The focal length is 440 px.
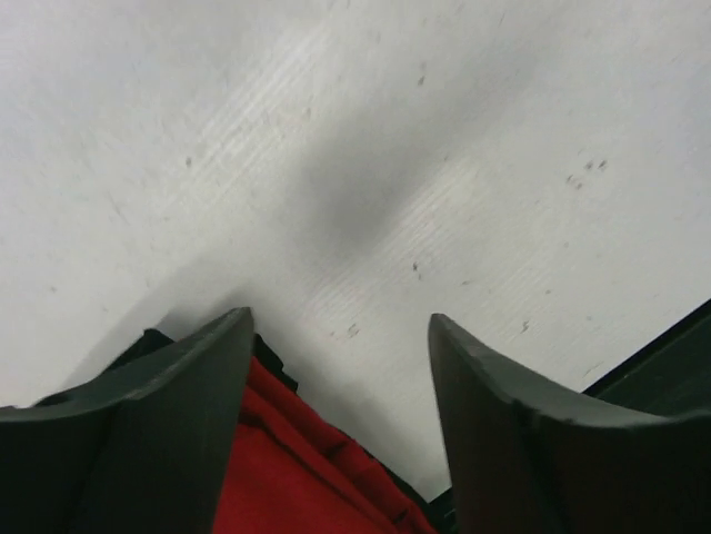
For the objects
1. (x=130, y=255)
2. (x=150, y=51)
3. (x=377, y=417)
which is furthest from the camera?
(x=377, y=417)

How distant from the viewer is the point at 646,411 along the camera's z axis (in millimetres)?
280

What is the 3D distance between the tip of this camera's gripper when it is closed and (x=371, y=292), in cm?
10.0

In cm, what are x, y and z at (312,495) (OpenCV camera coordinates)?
(-2.1, 11.5, 22.3)

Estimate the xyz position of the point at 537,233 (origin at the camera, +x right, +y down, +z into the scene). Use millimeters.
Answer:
(100, -21, 238)

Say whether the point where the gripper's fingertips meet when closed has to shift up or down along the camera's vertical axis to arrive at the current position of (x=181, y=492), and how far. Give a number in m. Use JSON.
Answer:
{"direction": "down", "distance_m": 0.030}

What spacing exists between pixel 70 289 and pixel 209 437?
0.183 metres

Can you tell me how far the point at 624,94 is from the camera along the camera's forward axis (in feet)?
0.702

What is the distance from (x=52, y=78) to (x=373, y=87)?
0.501 ft

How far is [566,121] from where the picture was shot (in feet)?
0.714

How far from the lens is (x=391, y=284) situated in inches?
9.69

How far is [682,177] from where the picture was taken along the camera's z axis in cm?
22.9

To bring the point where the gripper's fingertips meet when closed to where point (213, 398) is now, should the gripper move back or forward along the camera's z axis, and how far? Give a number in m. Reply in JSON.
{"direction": "back", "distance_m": 0.037}

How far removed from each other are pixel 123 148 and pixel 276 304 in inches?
4.39

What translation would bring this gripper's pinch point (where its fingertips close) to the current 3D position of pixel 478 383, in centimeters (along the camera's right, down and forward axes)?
(3.0, 0.5, -6.1)

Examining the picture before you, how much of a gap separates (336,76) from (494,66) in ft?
0.251

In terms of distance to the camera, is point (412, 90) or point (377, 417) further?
point (377, 417)

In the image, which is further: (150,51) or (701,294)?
(701,294)

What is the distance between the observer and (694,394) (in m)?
0.276

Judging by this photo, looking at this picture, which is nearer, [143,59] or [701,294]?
[143,59]

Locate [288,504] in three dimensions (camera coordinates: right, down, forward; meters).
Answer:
(-0.032, 0.116, 0.217)

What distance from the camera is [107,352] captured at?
0.257 metres

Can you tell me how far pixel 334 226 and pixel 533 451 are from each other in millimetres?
182

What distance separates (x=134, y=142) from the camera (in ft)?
0.709

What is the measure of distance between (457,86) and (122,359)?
220 mm

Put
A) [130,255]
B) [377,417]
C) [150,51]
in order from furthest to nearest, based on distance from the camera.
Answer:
[377,417], [130,255], [150,51]

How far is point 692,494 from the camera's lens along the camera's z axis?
38mm
